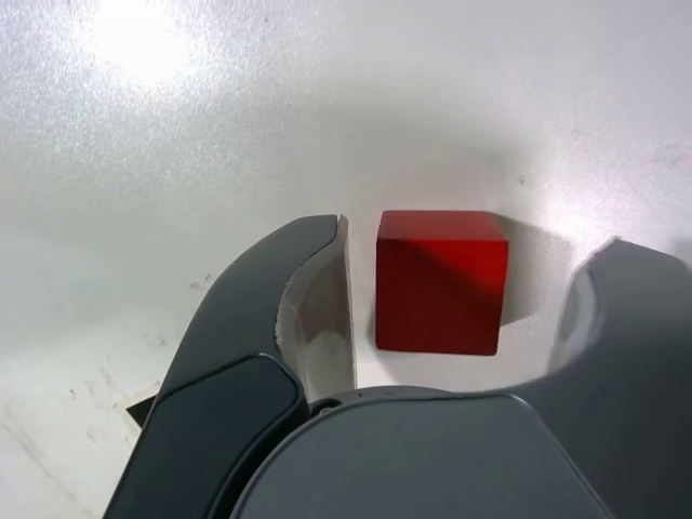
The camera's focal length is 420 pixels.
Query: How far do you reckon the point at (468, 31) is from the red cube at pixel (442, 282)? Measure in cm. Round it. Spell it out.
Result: nine centimetres
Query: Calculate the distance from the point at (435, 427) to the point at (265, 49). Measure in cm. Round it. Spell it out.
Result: fifteen centimetres
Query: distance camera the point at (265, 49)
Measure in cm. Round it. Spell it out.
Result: fifteen centimetres
